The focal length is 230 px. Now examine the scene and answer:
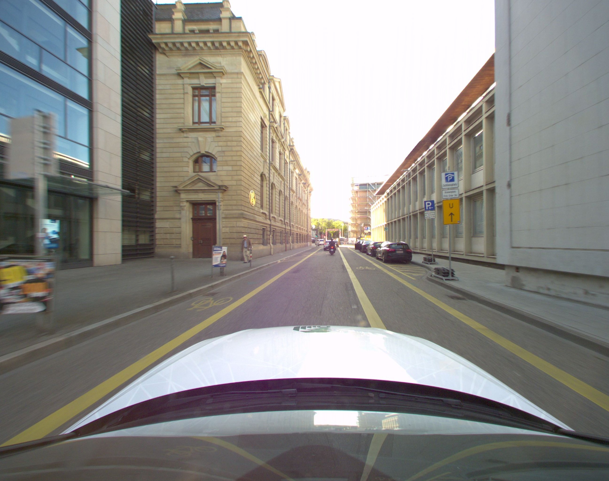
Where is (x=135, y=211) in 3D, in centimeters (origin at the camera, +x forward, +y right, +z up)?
(1453, -1101, 174)

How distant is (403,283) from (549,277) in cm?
362

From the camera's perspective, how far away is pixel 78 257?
16.1 metres

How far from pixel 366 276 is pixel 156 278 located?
784 cm

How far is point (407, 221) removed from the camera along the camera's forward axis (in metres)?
25.4

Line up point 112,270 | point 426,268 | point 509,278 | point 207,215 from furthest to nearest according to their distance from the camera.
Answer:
point 207,215 > point 426,268 > point 112,270 > point 509,278

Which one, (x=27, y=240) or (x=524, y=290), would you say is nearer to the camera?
(x=524, y=290)

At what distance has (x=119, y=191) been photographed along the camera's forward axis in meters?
12.4

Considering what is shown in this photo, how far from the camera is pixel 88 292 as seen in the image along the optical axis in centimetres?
573

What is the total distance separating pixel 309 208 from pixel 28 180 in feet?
171

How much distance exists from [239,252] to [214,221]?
9.89 feet

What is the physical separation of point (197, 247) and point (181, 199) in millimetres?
3443

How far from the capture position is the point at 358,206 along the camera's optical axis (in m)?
70.4

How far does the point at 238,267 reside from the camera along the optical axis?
11.8 meters

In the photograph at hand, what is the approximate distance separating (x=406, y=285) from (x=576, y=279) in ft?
12.6

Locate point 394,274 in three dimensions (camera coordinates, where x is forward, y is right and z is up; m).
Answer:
(10.03, 3.79, -1.53)

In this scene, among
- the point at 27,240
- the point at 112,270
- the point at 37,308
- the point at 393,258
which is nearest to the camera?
the point at 37,308

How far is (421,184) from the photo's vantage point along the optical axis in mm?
21511

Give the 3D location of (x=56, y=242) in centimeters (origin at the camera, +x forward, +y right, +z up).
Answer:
(2654, -2945, -33)

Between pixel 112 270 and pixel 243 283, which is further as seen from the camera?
pixel 112 270

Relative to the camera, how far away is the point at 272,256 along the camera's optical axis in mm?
19898

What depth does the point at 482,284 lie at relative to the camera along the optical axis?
24.1 feet
